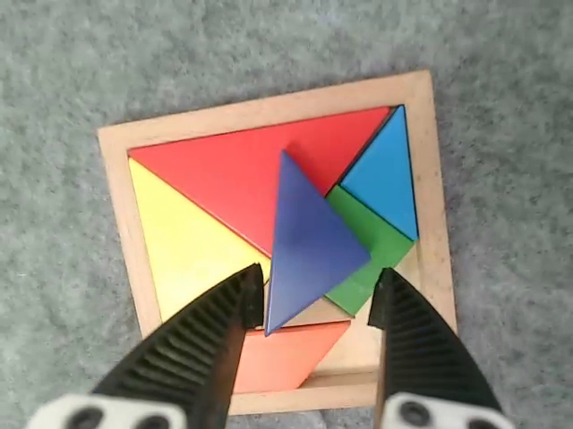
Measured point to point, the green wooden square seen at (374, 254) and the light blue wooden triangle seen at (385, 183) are 2.7 centimetres apart.
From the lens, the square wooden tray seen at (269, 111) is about 14.9 centimetres away.
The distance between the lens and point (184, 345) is 9.2 centimetres.
